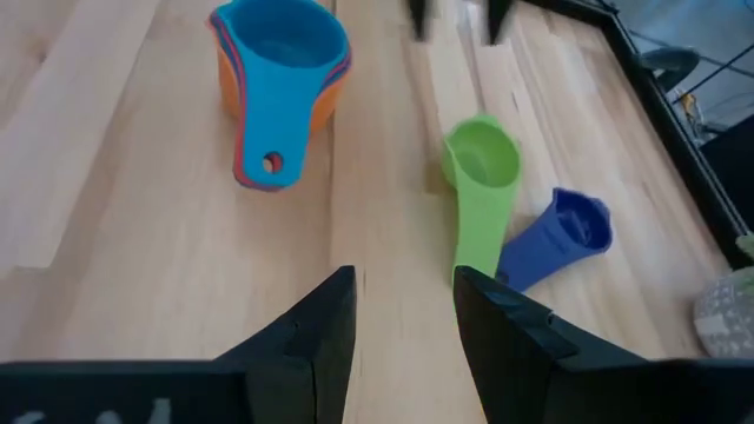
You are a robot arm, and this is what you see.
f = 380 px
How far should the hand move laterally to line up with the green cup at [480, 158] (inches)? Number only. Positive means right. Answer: +3
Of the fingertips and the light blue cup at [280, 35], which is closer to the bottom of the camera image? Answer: the fingertips
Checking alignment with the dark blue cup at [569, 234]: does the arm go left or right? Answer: right
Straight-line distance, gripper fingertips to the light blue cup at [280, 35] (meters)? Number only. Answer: 0.21
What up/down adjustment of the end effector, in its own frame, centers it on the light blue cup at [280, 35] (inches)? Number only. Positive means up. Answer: +3
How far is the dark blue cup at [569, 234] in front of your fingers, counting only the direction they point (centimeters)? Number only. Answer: 18
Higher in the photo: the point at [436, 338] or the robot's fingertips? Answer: the robot's fingertips
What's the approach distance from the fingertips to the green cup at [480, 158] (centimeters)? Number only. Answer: 20
